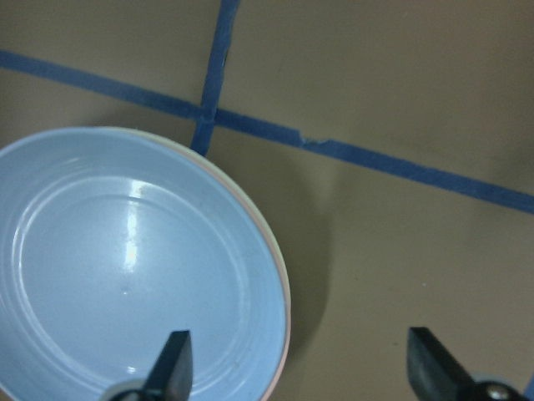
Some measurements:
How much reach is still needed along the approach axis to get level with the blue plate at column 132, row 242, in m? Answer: Around 0.089m.
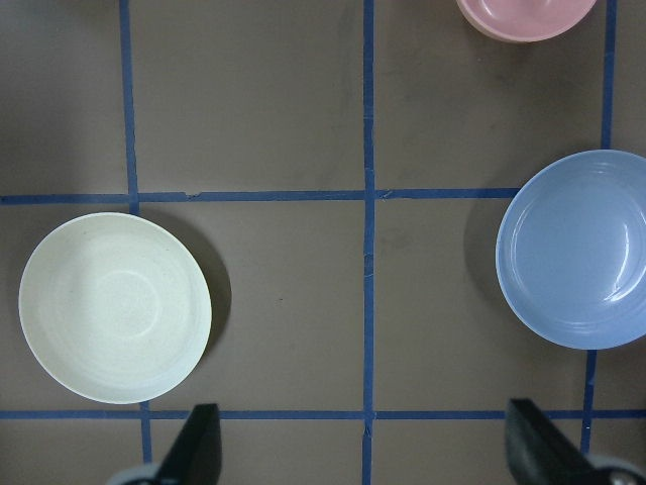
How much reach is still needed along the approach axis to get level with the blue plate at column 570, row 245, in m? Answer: Around 0.326m.
